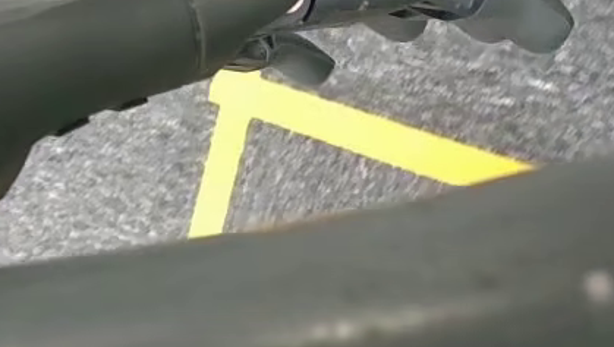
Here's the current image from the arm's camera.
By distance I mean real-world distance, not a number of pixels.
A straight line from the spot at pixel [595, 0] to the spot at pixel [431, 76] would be 14.1 cm long.
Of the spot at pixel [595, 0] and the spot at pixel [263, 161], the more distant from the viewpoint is the spot at pixel [263, 161].
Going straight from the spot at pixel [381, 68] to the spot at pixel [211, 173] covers 19.1 cm.
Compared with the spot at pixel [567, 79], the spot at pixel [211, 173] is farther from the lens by 14.8 cm.
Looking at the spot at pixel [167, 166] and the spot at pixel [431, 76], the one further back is the spot at pixel [167, 166].
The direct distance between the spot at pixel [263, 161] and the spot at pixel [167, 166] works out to 10.3 cm.
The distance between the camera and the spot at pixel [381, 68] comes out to 54.0 cm.
